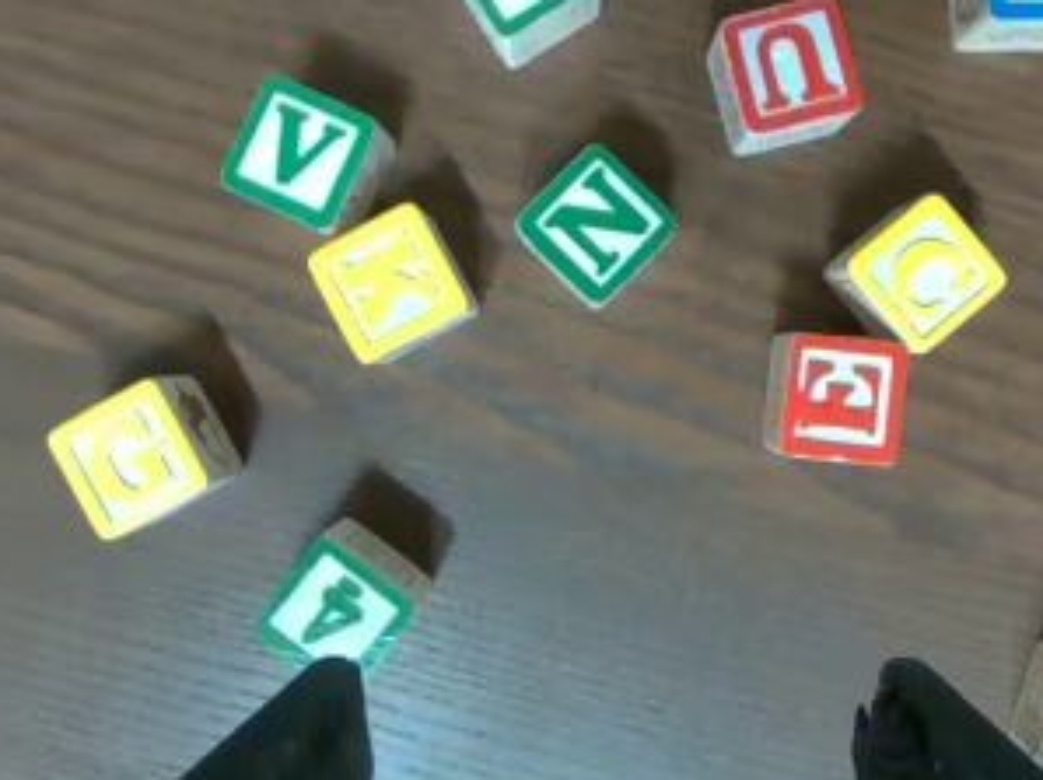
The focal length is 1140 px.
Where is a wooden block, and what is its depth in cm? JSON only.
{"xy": [145, 449], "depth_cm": 27.3}
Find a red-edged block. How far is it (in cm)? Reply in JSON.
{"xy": [834, 376], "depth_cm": 27.8}
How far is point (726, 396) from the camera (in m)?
0.31
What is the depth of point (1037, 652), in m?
0.31
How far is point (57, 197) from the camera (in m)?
0.30
